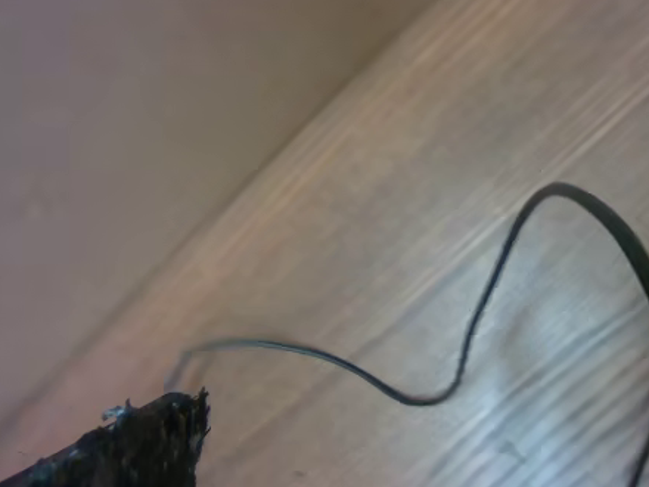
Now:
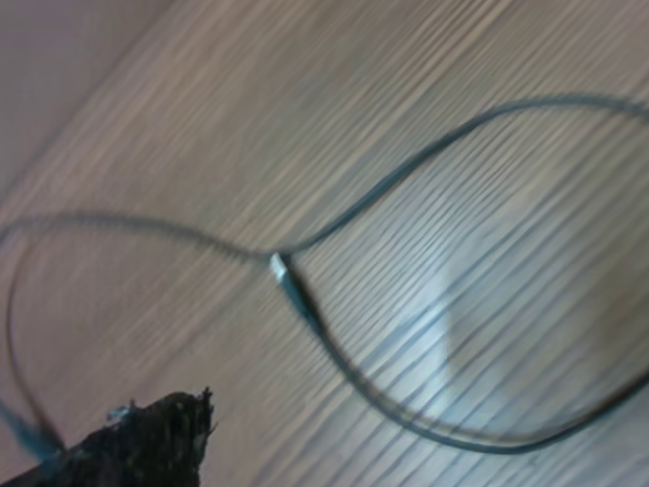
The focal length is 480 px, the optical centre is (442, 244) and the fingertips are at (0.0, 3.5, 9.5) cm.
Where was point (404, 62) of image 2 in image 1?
[585, 108]
